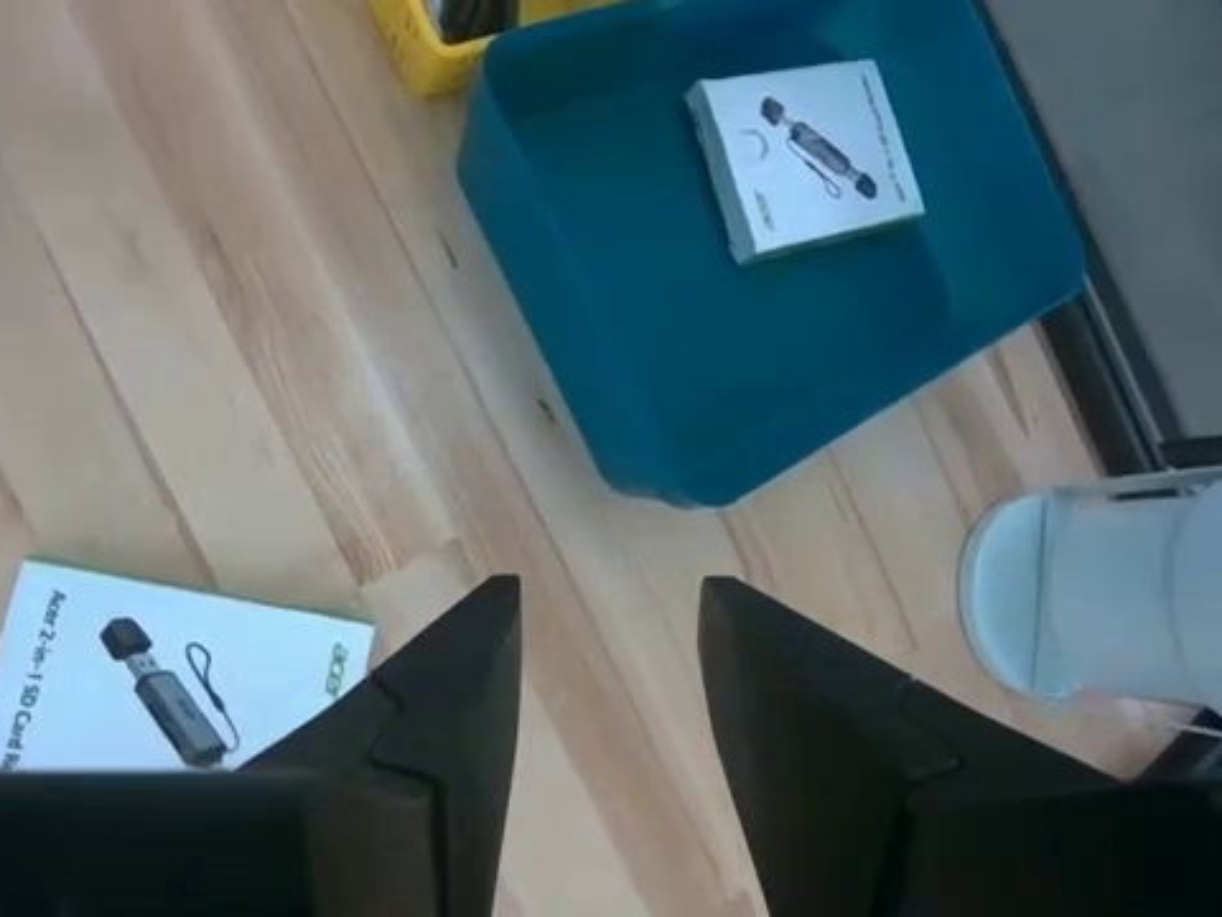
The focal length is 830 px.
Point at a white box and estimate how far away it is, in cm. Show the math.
Pixel: (795, 126)
Endpoints: (783, 73), (828, 237)
Size in the image = sqrt((828 - 783)**2 + (237 - 73)**2) = 170 px
Actual size ~ 8.2 cm
Depth = focal length * actual size / size in the image = 830 * 8.2 / 170 = 40.0 cm
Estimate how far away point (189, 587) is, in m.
0.293
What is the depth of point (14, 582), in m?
0.273
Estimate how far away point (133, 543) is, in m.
0.288
